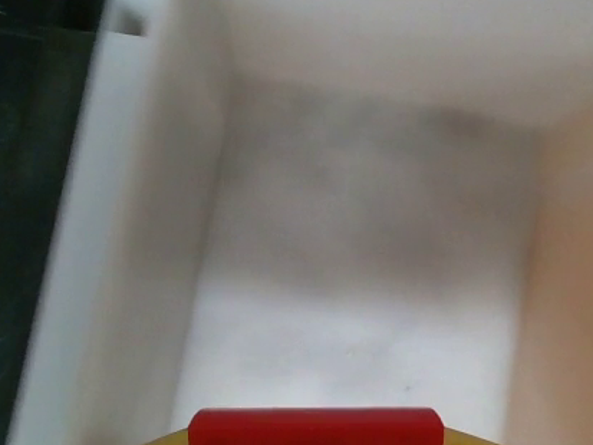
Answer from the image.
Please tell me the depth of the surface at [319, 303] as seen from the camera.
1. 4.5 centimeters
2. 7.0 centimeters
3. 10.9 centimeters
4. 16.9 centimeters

4

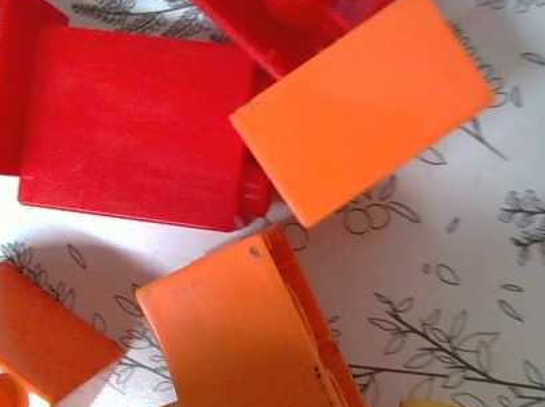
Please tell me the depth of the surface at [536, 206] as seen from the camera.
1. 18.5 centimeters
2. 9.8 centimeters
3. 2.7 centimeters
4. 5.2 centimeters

2

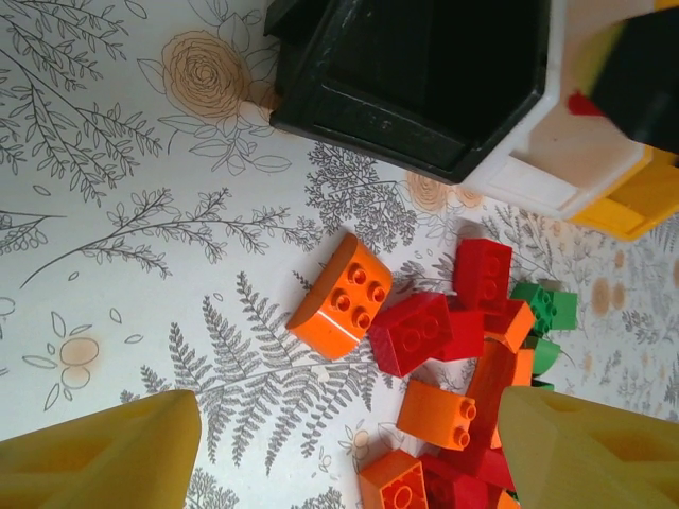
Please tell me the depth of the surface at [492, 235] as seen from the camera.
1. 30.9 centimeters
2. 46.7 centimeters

1

